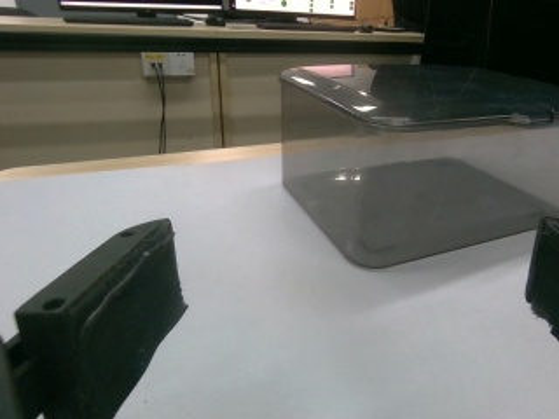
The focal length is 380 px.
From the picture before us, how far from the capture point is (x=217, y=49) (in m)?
1.256

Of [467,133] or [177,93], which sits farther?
[177,93]

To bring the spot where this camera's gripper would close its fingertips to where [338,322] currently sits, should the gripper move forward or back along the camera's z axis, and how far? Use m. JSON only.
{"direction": "forward", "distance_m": 0.092}

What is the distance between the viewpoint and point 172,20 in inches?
59.28

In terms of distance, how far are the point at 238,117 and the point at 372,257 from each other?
1390mm

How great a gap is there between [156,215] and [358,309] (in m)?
0.177

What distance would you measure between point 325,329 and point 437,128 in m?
0.127

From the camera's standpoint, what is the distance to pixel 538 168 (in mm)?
254

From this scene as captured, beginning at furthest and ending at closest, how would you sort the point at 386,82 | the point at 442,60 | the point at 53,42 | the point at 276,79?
1. the point at 276,79
2. the point at 442,60
3. the point at 53,42
4. the point at 386,82

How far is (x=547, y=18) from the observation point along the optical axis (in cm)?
119.7

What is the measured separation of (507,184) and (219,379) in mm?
222

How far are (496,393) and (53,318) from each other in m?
0.181

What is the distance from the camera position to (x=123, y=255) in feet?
0.246

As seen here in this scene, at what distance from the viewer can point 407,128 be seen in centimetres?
20.0

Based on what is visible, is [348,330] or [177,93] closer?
[348,330]

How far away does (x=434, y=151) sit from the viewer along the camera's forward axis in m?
0.213

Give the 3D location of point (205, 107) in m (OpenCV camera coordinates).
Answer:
(-0.278, -0.388, 1.465)

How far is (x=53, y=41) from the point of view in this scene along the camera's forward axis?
117.3 cm

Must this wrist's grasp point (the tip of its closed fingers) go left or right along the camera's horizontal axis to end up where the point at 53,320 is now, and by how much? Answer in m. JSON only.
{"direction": "left", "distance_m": 0.054}

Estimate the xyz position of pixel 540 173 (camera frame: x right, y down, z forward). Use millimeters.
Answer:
(190, -26, 258)

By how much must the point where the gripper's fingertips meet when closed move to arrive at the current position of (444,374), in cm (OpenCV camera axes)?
(5.7, 7.2, 6.1)

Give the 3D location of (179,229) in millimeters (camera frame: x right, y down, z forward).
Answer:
(-73, 15, 286)

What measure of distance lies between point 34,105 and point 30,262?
4.065 ft

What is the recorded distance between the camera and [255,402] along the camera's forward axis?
6.40 inches

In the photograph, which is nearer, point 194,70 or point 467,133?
point 467,133

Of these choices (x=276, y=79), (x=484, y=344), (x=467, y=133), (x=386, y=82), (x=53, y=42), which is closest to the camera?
(x=484, y=344)

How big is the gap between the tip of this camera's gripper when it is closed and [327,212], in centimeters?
16.1
